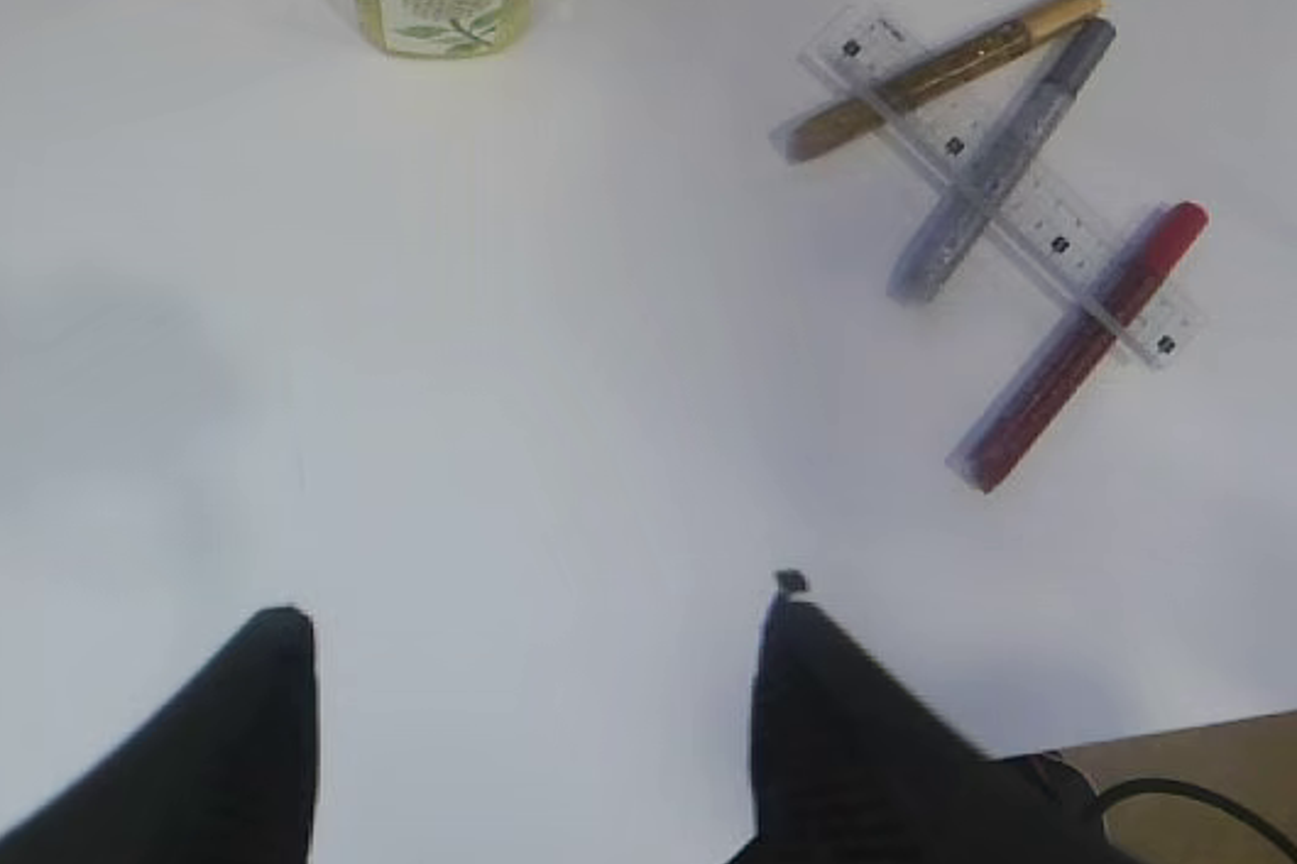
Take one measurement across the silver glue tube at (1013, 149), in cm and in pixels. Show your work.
True span ≈ 13.0 cm
Endpoints: (900, 300), (1109, 22)
Apparent span = √((1109 − 900)² + (300 − 22)²) = 348 px
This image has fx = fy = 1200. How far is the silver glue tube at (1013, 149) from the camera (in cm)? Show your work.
Distance from the camera = focal length × true span / apparent span = 1200 × 13.0 / 348 = 44.8 cm
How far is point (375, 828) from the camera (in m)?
0.389
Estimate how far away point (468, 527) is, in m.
0.406
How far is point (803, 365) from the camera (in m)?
0.425
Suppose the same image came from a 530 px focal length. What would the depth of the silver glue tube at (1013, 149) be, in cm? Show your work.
Distance from the camera = focal length × true span / apparent span = 530 × 13.0 / 348 = 19.8 cm
